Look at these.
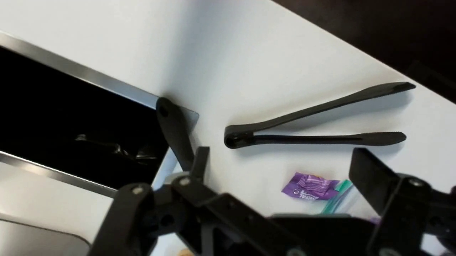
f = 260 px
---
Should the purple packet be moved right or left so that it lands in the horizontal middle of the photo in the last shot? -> Left
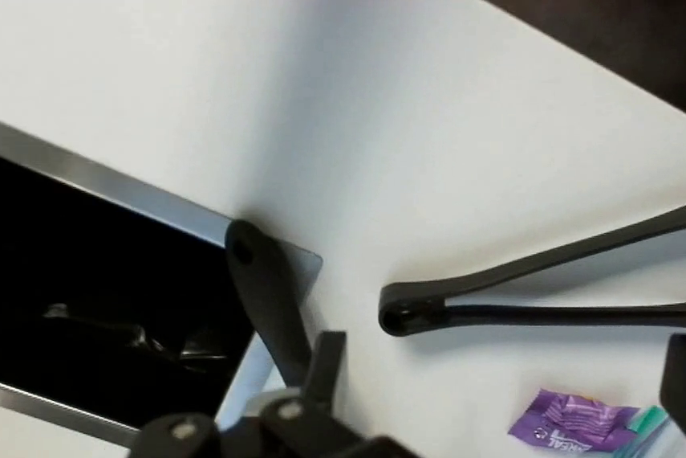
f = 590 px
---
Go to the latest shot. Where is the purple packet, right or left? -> Right
